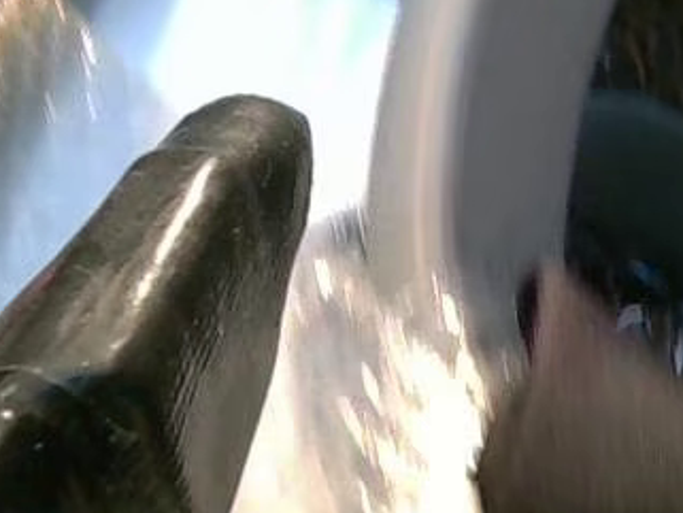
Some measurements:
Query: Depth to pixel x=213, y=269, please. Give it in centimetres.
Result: ~6.8 cm.
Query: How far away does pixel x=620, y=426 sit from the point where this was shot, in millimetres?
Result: ~92 mm.
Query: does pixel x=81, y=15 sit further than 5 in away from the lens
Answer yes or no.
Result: Yes.
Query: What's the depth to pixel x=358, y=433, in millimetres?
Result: ~139 mm.
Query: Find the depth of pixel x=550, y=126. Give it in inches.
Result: ~7.9 in.
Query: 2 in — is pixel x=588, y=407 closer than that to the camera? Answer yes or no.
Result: No.
